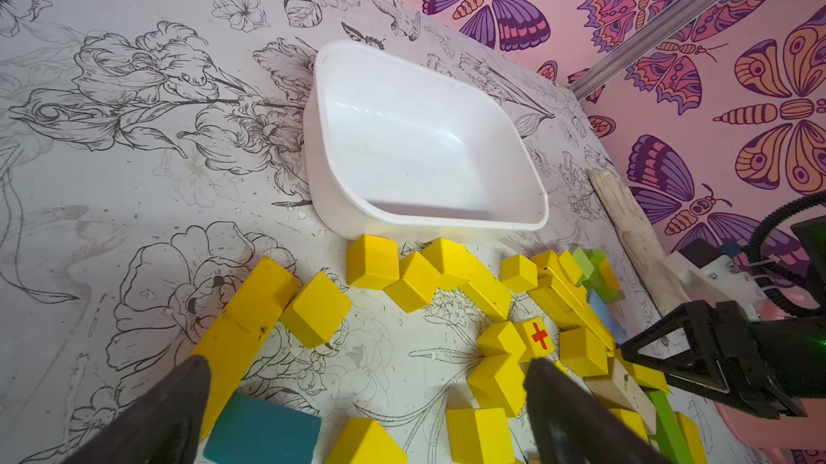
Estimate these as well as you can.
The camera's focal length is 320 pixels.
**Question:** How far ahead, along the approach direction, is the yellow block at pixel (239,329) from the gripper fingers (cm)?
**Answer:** Roughly 6.9 centimeters

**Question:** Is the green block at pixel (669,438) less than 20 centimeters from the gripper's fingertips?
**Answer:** Nope

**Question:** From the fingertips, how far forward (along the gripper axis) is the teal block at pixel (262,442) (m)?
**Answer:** Roughly 0.027 meters

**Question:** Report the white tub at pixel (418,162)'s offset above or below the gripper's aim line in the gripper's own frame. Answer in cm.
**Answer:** Down by 4.1 centimeters

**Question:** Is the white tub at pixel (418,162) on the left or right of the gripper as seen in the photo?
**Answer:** Right

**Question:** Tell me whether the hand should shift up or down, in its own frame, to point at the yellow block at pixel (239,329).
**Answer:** Down

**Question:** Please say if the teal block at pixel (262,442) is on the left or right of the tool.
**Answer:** Left

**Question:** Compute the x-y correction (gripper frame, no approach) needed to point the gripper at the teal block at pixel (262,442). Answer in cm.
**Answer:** Left by 5.3 centimeters, then down by 8.6 centimeters

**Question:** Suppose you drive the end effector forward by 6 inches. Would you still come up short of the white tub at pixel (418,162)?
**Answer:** Yep

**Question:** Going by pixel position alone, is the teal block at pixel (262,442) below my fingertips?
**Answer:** Yep

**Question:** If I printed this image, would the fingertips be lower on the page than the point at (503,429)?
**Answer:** Nope

